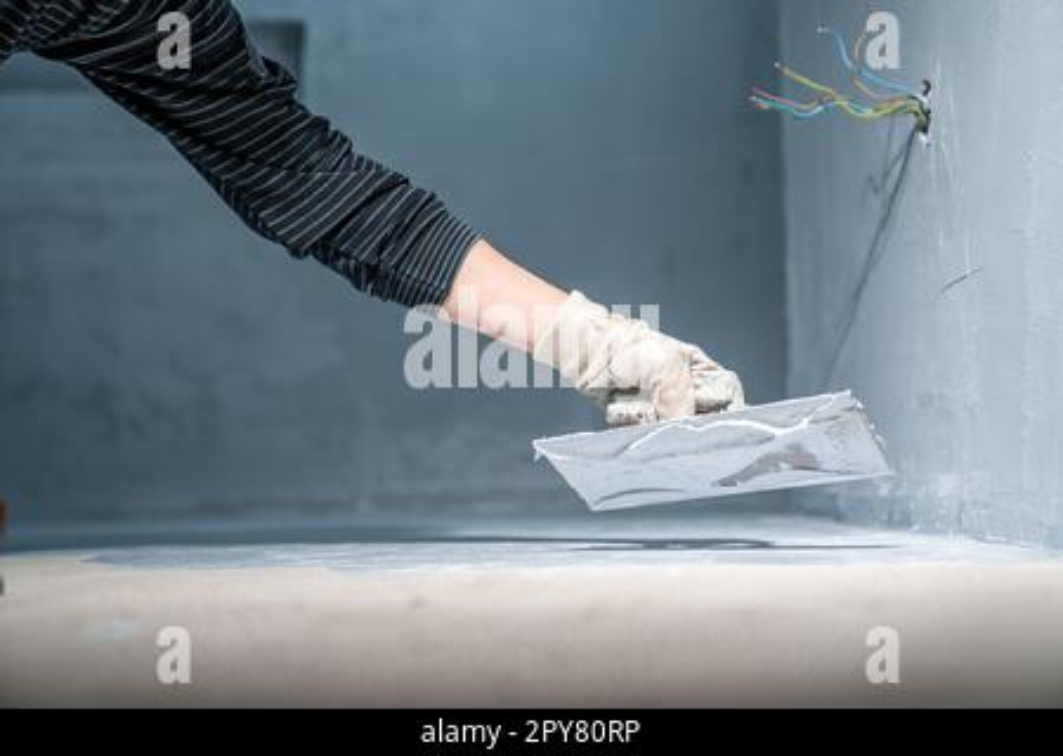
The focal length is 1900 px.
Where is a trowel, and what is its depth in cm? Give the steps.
Pixel: (721, 454)
Edge pixels: (537, 454), (877, 440)
Apparent size = √((877 − 537)² + (454 − 440)²) = 340 px
Actual size ≈ 24.5 cm
Depth = focal length × actual size ÷ apparent size = 1900 × 24.5 ÷ 340 = 136.9 cm
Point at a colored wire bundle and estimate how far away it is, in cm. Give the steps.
Pixel: (849, 102)
Edge pixels: (754, 88), (924, 98)
Apparent size = √((924 − 754)² + (98 − 88)²) = 170 px
Actual size ≈ 15.3 cm
Depth = focal length × actual size ÷ apparent size = 1900 × 15.3 ÷ 170 = 171.0 cm
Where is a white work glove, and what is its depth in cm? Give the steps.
Pixel: (634, 367)
Edge pixels: (544, 334), (740, 407)
Apparent size = √((740 − 544)² + (407 − 334)²) = 209 px
Actual size ≈ 15.9 cm
Depth = focal length × actual size ÷ apparent size = 1900 × 15.9 ÷ 209 = 144.5 cm
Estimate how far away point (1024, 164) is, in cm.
144.1
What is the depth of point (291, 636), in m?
1.13
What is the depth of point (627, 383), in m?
1.44
